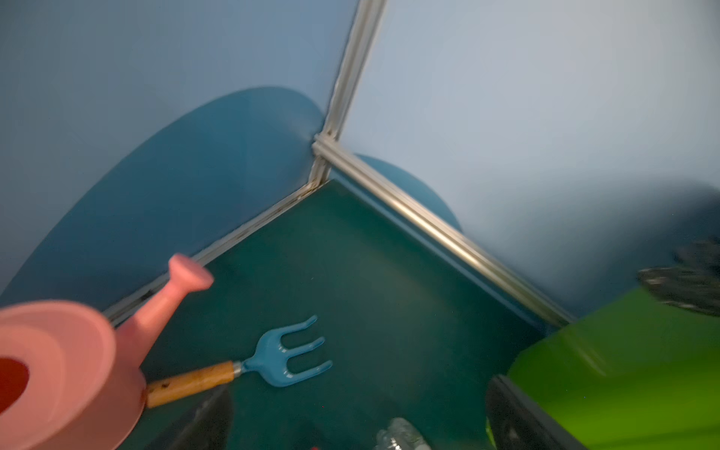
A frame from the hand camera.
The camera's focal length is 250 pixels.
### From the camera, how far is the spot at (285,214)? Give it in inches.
18.8

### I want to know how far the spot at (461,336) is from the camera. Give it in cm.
46.7

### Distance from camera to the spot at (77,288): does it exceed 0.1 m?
Yes

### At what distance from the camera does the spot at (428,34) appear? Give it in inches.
15.8

